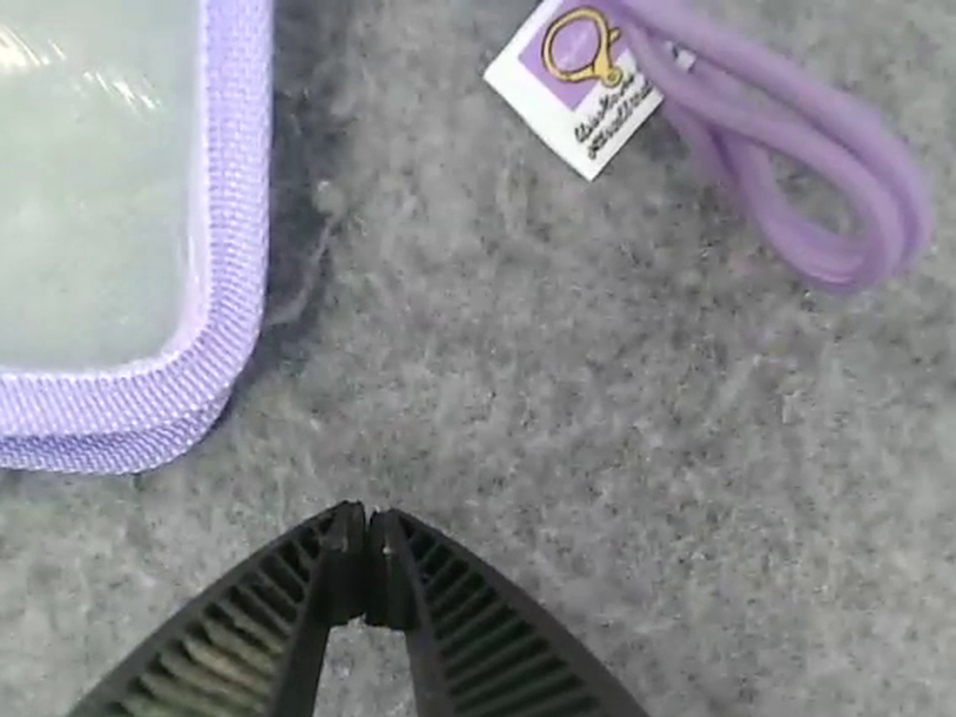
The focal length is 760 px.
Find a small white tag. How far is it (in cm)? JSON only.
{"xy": [569, 76], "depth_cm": 14.4}
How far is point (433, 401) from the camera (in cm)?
13.7
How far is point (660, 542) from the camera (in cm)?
13.8
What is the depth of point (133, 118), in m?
0.136
